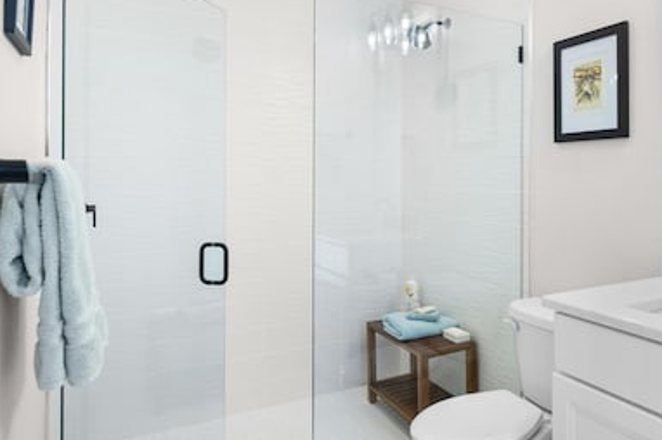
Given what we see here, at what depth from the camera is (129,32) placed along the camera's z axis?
1.85 metres

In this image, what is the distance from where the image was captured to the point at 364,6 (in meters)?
1.99

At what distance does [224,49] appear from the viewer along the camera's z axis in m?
2.22

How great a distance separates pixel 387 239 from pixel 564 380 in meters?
0.95

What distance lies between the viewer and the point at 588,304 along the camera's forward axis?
4.19 ft

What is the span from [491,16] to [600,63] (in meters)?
0.68

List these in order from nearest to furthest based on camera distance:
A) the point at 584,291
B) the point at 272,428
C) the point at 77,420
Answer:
1. the point at 584,291
2. the point at 77,420
3. the point at 272,428

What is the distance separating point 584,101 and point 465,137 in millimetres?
551

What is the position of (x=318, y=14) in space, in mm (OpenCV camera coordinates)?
(-41, -763, 1905)

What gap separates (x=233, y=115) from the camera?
2.64 metres

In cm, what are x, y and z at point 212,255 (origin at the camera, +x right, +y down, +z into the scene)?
(-45, 13, 213)

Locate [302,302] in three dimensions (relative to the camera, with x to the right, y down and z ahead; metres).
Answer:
(-0.13, 0.42, 2.79)

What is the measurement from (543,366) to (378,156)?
99cm

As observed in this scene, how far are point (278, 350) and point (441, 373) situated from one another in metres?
0.87

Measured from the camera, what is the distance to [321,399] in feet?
6.74

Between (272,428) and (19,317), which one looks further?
(272,428)

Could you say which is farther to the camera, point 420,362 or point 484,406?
point 420,362

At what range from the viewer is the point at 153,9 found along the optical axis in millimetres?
1885

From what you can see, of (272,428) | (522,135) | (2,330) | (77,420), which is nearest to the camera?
(2,330)

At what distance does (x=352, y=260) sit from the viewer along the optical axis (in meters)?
2.06

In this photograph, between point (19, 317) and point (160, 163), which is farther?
point (160, 163)

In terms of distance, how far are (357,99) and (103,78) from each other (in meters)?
0.88

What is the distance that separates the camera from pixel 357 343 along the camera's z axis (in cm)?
215
